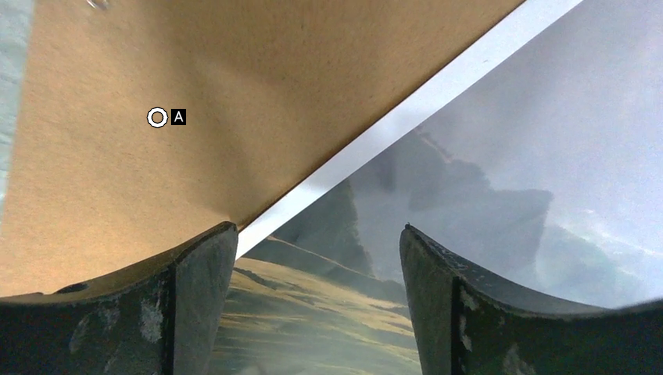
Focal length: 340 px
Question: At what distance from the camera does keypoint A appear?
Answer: 114 millimeters

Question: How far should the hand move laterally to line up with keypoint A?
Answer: left 53 millimeters

